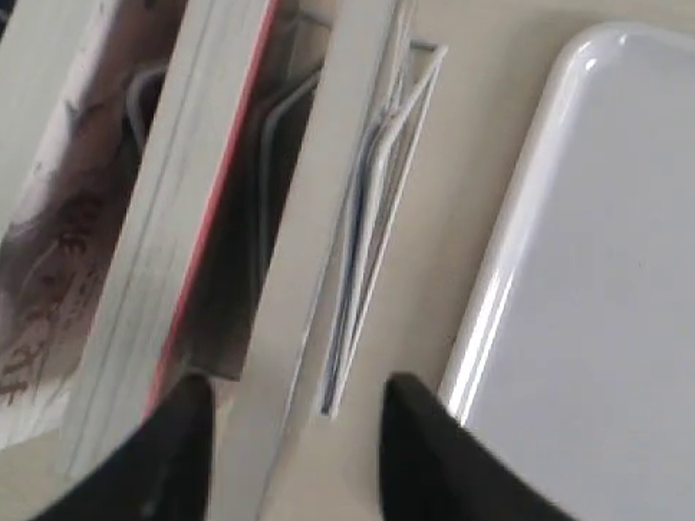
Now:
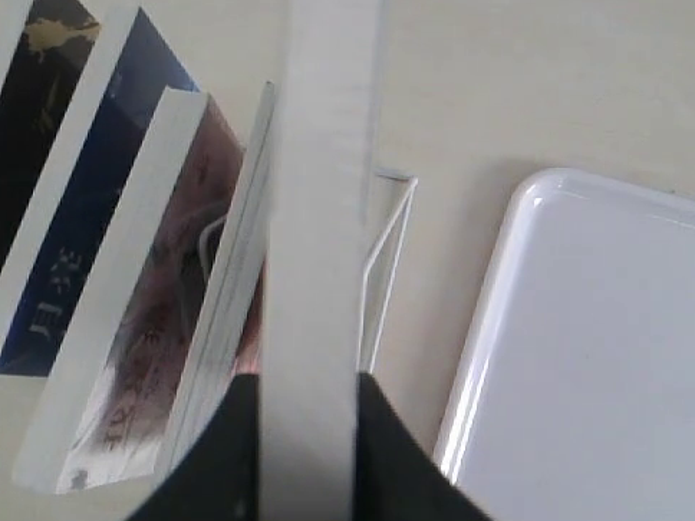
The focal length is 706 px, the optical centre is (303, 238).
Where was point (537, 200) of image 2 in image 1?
[590, 62]
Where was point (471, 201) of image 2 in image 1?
[504, 70]
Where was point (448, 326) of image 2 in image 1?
[468, 227]
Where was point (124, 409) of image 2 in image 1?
[29, 348]
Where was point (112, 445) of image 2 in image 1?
[12, 398]
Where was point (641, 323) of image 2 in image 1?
out of view
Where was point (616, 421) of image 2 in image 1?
[669, 344]
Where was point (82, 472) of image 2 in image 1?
out of view
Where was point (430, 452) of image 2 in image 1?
[439, 378]
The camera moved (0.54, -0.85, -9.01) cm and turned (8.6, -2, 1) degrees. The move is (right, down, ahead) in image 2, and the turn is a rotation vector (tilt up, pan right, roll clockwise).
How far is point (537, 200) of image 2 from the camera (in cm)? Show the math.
In image 1: (590, 62)
Lens distortion: small
Corrected for the turn = (590, 62) rotated by (-8.6, 2, -1) degrees = (609, 164)
Disparity in x = 609 - 537 = 72 px
Pixels from centre = 609 - 303 = 306 px
Depth = (focal length * move right - pixels from centre * move ahead) / disparity = (706 * 0.54 - 306 * (-9.01)) / 72 = (381.24 - (-2757.06)) / 72 = 3138.3 / 72 = 43.6 cm
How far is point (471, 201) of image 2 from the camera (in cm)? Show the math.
In image 1: (504, 70)
Lens distortion: small
Corrected for the turn = (504, 70) rotated by (-8.6, 2, -1) degrees = (524, 174)
Disparity in x = 524 - 471 = 53 px
Pixels from centre = 524 - 303 = 221 px
Depth = (focal length * move right - pixels from centre * move ahead) / disparity = (706 * 0.54 - 221 * (-9.01)) / 53 = (381.24 - (-1991.21)) / 53 = 2372.45 / 53 = 44.8 cm
